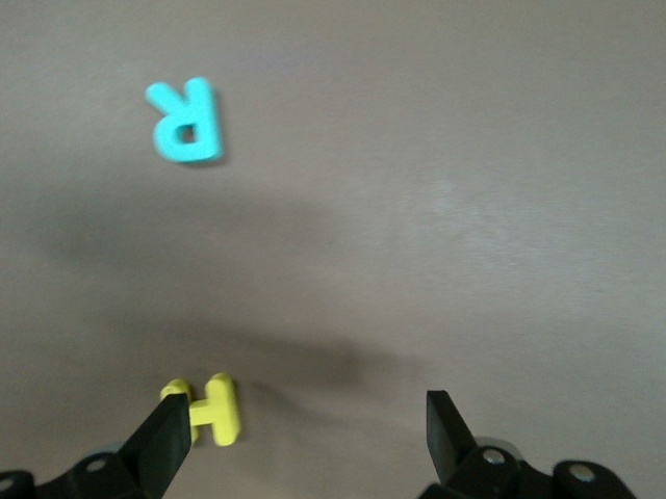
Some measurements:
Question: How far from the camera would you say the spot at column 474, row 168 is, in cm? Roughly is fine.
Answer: 18 centimetres, roughly.

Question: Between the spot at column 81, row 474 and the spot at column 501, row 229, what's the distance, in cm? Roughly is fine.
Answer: Straight line: 18 centimetres.

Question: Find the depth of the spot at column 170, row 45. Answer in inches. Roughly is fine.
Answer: 7 inches or so.

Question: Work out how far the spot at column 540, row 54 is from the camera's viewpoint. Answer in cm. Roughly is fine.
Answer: 18 centimetres.

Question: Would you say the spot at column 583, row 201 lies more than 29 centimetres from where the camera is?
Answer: Nope.

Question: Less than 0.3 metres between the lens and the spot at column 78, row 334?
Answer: Yep.

